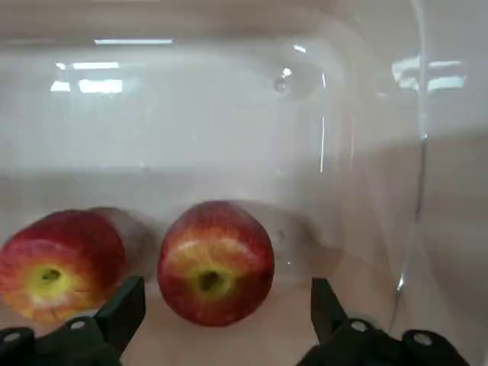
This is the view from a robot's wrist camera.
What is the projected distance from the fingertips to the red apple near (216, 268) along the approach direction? I'd say 0.6 in.
